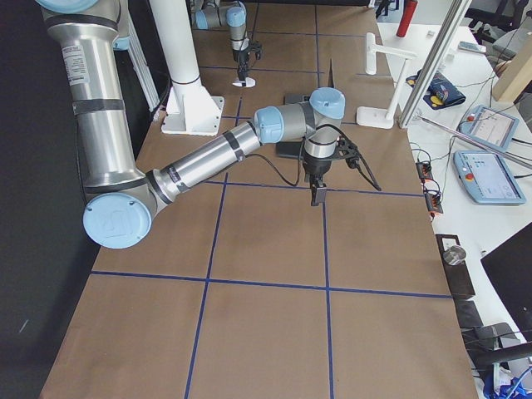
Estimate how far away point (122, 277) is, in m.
1.030
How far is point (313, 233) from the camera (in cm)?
112.1
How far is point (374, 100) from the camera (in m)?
1.566
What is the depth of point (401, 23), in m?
2.071
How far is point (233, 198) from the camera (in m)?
1.215
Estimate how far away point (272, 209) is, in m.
1.183
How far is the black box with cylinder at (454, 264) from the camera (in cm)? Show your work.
True span: about 22.3 cm
Edge pixels: (448, 234), (461, 295)
Span in pixels = sqrt((461 - 448)^2 + (295 - 234)^2) = 62 px
Focal length: about 310 px
Distance = focal length * true span / span in pixels = 310 * 22.3 / 62 = 111.5 cm
